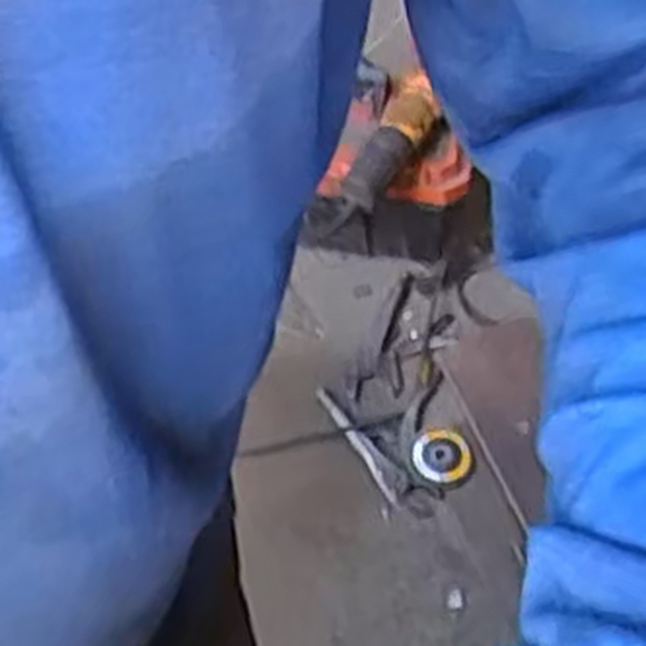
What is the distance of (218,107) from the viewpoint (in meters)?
0.272

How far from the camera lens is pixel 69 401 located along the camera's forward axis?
293 mm

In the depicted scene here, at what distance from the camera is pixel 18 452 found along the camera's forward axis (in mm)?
295

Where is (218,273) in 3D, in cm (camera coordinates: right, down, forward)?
(-2.8, -1.4, 32.7)

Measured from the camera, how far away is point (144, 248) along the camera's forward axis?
0.964 ft

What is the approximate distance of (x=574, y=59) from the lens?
297 mm

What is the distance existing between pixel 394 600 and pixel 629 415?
1228mm

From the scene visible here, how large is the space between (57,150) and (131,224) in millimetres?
38

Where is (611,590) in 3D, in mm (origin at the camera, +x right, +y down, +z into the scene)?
(56, 51, 227)

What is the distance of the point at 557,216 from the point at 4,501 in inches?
6.21

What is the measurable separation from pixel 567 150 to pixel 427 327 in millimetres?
1383

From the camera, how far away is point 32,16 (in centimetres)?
22.2

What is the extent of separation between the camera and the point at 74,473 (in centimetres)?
31.3

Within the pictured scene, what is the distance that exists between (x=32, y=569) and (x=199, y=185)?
112 millimetres

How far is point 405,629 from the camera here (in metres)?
1.417

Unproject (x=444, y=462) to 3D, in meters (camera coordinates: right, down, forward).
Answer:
(0.157, 0.178, 1.529)

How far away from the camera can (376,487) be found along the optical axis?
153.2 centimetres
